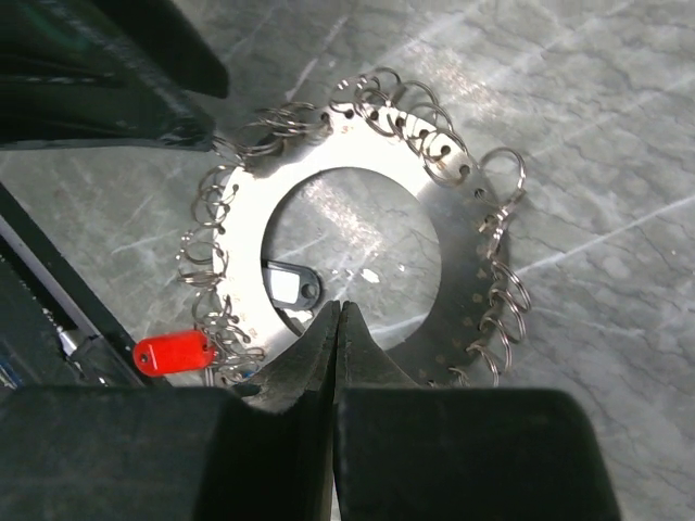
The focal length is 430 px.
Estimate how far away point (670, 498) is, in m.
0.164
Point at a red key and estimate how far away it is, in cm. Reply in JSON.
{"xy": [181, 352], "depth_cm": 22.5}
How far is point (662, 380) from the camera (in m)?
0.160
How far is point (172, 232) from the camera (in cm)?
23.3
